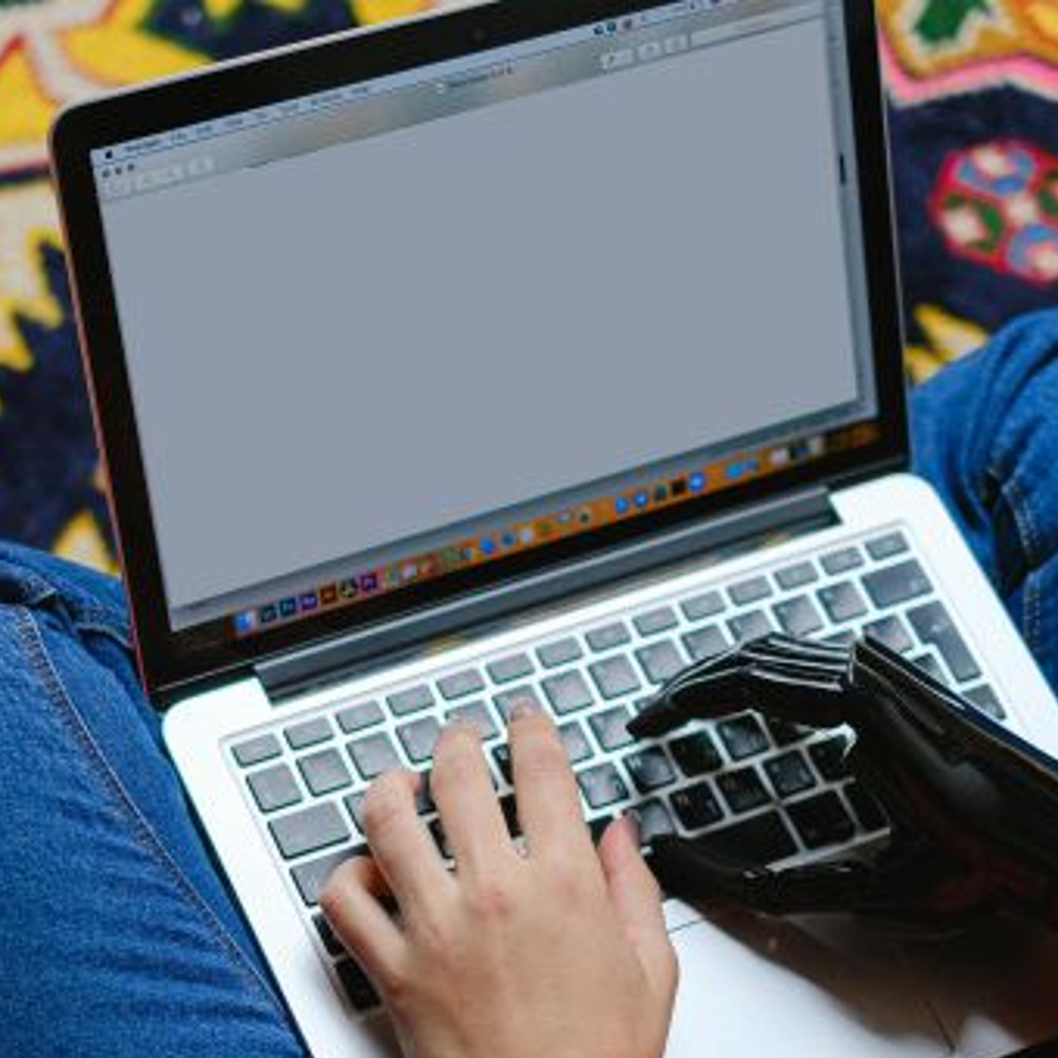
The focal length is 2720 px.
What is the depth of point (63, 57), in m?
1.405
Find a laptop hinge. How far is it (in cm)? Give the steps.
Position in the image: (539, 592)
Opposite edges: (259, 679), (832, 499)
Size in pixels = sqrt((832 - 259)^2 + (679 - 499)^2) = 601 px
True size ≈ 23.0 cm
Depth = focal length * true size / size in pixels = 2720 * 23.0 / 601 = 104.1 cm
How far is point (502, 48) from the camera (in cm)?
95.6
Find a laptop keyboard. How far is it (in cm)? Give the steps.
Position in the image: (592, 720)
Opposite edges: (262, 813), (966, 645)
Size in pixels = sqrt((966 - 262)^2 + (813 - 645)^2) = 724 px
True size ≈ 27.1 cm
Depth = focal length * true size / size in pixels = 2720 * 27.1 / 724 = 101.8 cm
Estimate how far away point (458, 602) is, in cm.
103.4
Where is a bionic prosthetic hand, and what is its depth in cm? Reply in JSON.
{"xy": [928, 804], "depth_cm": 94.6}
